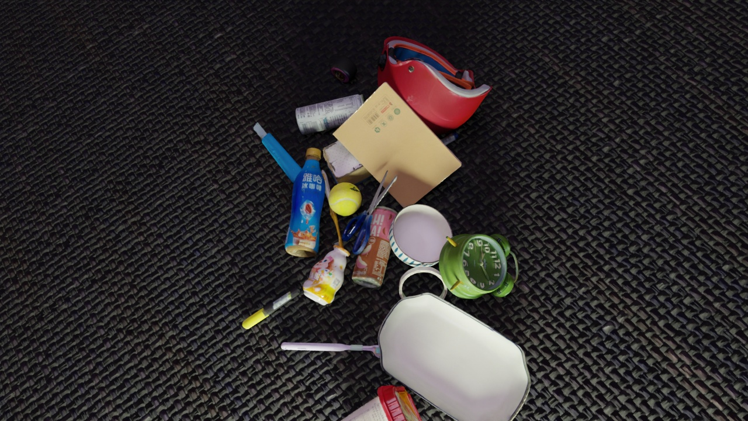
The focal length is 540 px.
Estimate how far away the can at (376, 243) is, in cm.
100.6
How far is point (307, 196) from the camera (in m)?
1.024
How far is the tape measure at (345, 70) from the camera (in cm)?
117.1
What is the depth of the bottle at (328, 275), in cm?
99.6
